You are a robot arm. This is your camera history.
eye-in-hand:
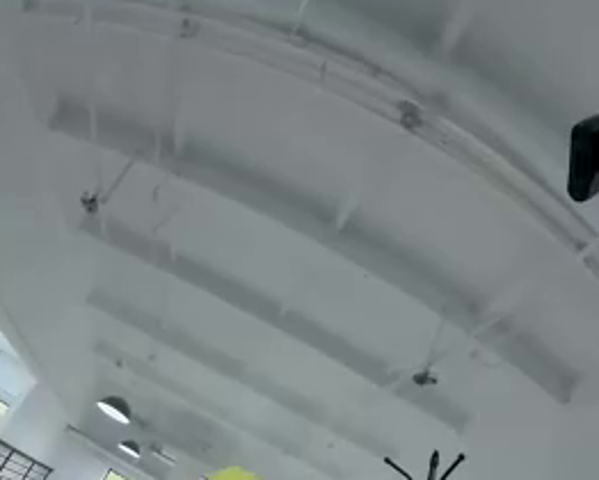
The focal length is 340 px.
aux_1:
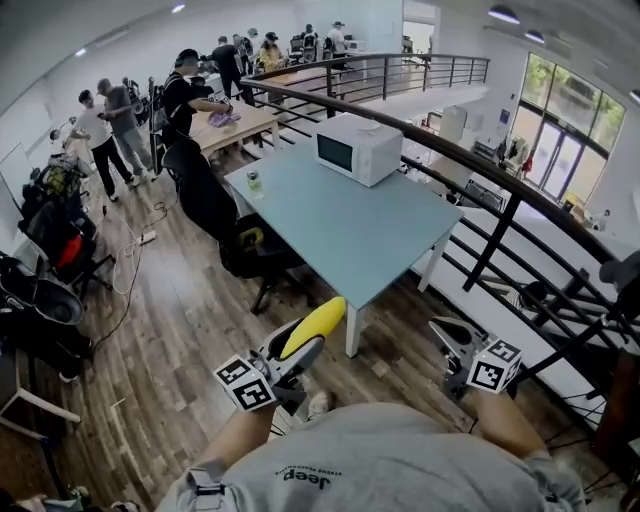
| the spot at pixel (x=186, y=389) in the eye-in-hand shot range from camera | 17.3 feet. |
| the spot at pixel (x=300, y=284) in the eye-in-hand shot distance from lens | 11.8 feet. |
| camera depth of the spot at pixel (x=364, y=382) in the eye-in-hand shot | 13.1 feet. |
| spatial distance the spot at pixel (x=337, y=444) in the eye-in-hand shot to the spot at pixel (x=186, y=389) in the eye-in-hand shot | 9.0 feet. |
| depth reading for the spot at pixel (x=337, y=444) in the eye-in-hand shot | 15.8 feet. |
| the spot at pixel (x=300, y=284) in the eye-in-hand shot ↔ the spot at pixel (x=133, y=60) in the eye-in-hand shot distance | 8.1 feet. |
